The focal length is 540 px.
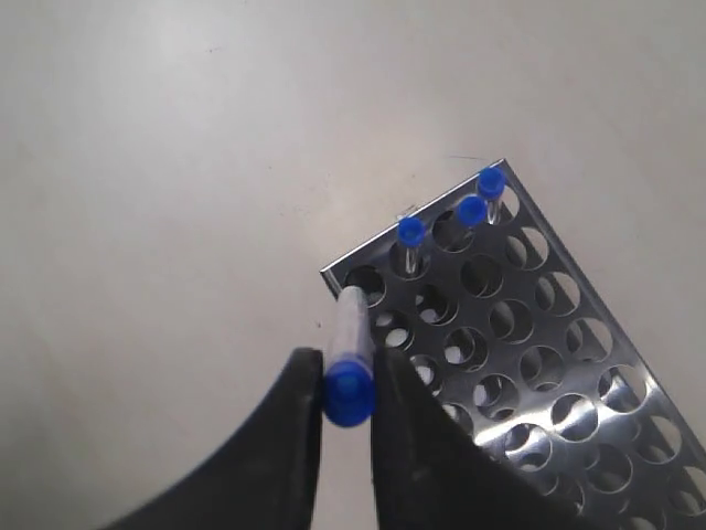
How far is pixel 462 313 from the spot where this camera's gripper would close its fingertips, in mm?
154

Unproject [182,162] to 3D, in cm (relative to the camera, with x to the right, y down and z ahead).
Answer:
(-11.5, -5.4, 37.0)

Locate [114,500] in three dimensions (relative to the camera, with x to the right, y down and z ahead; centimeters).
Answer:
(-14.8, 16.1, 34.1)

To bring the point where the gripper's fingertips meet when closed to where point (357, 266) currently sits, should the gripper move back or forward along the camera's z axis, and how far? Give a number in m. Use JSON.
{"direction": "forward", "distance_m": 0.148}

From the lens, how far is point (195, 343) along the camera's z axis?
1.153ft

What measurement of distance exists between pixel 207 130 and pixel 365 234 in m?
0.130

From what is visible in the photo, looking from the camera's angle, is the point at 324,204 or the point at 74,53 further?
the point at 74,53

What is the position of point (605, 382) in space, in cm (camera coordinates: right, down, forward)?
(11.8, 6.6, 25.6)

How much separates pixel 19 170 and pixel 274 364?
0.221 metres

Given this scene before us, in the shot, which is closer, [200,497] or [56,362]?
[200,497]

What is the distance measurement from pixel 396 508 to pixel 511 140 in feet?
1.036

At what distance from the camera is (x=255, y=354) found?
349 millimetres

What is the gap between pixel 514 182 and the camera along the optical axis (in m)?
0.270

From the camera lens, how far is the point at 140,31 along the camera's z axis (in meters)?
0.387

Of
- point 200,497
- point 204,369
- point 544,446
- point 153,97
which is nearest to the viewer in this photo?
point 200,497

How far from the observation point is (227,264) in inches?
14.09

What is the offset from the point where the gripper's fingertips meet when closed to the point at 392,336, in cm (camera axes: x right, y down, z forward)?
(2.1, 1.5, 15.0)

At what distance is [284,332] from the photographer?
0.350m

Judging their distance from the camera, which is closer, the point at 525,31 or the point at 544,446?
the point at 544,446

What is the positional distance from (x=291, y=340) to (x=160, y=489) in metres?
0.121

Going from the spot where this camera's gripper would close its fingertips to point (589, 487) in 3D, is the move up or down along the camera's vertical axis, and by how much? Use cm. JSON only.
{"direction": "down", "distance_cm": 8.0}

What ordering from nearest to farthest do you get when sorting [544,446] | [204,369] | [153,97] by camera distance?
[544,446], [204,369], [153,97]

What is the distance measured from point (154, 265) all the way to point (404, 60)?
0.217 m

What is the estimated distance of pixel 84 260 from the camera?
364 millimetres

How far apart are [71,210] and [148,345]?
10.7 cm

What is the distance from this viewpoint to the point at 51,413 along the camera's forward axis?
35.1 cm

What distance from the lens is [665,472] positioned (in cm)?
24.8
